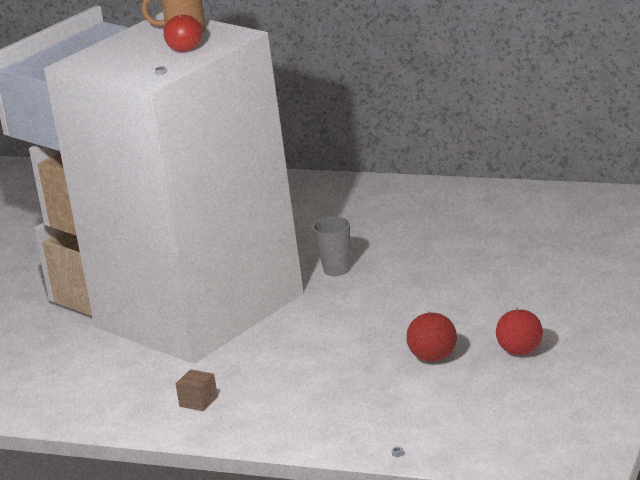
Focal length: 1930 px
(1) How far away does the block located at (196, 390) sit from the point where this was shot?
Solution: 3.13 m
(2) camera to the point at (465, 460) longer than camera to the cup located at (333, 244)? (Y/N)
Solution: N
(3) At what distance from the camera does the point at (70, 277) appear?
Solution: 3.46 m
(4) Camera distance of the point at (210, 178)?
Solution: 3.22 m
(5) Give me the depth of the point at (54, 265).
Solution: 3.48 m
